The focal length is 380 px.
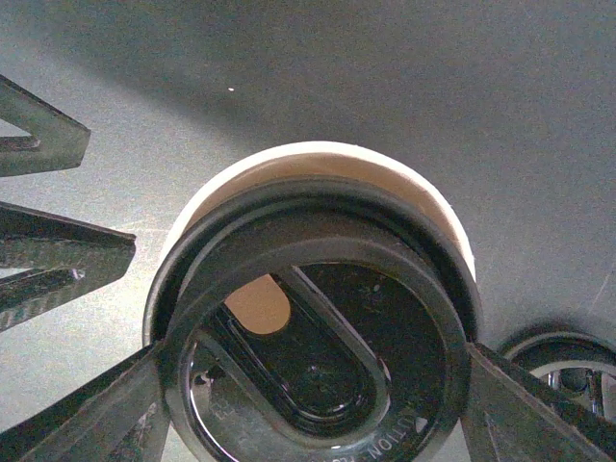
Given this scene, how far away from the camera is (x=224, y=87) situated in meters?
0.20

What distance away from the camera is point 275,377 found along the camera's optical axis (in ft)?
0.29

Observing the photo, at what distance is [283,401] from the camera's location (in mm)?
89

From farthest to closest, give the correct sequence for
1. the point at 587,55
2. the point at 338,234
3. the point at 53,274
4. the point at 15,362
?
1. the point at 15,362
2. the point at 587,55
3. the point at 53,274
4. the point at 338,234

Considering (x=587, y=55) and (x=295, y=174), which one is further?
(x=587, y=55)

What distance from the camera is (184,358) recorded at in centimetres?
8.3

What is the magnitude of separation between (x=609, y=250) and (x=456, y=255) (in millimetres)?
190

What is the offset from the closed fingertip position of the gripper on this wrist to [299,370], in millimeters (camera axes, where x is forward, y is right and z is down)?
(-6, -4, 0)

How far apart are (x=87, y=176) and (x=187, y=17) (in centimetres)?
10.0

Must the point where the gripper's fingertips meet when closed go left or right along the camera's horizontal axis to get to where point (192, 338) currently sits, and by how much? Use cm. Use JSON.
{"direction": "left", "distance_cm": 2.7}

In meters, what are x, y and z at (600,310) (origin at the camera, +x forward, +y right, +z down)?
(0.225, 0.179, 0.047)

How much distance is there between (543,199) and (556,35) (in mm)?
87

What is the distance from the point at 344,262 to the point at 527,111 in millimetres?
183

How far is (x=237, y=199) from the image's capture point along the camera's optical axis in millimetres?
89

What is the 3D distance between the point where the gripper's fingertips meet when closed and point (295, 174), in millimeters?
48

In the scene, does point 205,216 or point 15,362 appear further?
point 15,362

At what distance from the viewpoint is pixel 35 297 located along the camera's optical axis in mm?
96

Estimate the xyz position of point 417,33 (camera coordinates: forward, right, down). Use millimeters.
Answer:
(195, 59, -104)

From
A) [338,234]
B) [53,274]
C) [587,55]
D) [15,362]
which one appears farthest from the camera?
[15,362]

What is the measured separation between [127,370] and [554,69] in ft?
0.79

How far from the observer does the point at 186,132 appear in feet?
0.66

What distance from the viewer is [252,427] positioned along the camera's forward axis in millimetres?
89

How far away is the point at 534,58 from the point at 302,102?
126 mm

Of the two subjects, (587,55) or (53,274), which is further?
(587,55)

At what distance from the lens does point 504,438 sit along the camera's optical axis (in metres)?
0.07

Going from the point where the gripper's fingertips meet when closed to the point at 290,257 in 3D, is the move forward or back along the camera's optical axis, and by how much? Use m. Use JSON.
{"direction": "back", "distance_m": 0.019}

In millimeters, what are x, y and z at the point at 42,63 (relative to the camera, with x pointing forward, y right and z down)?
(193, -136, -88)
